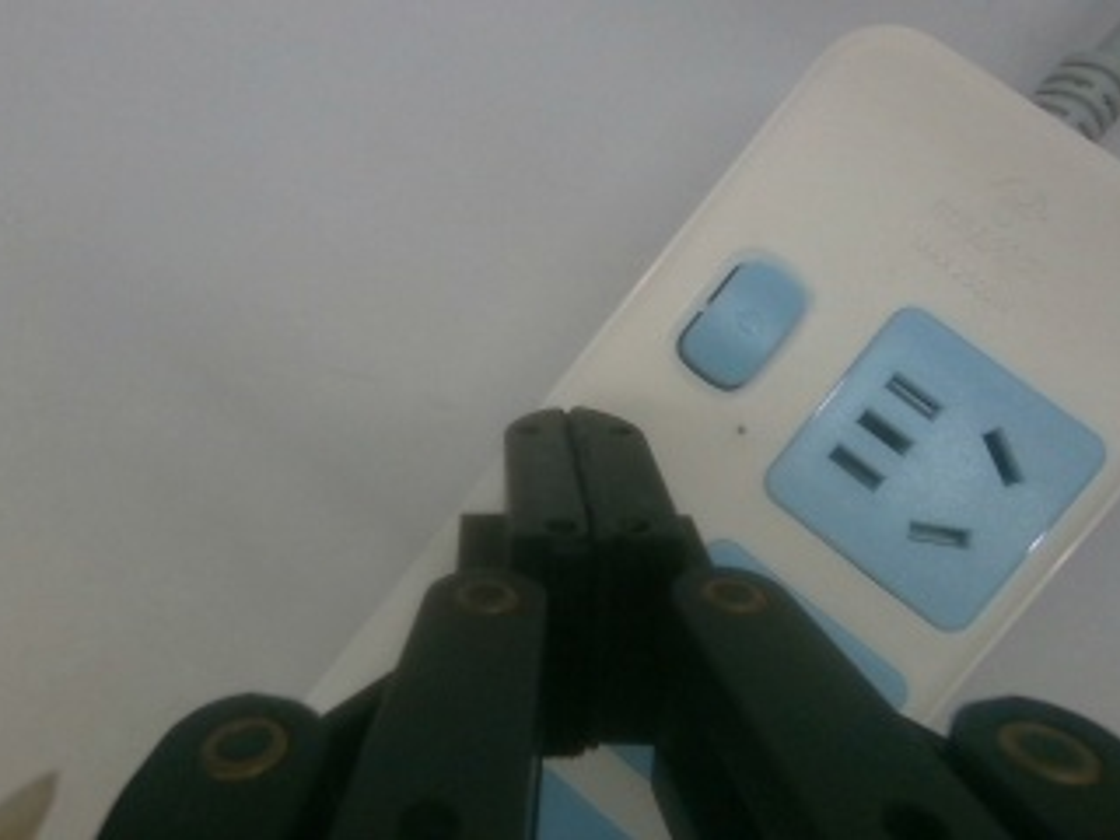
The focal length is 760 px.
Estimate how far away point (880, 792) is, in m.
0.048
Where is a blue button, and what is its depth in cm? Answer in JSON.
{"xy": [743, 323], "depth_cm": 11.1}
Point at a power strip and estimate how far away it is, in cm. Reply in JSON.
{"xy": [967, 264], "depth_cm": 10.8}
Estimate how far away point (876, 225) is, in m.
0.110
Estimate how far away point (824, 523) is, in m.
0.108
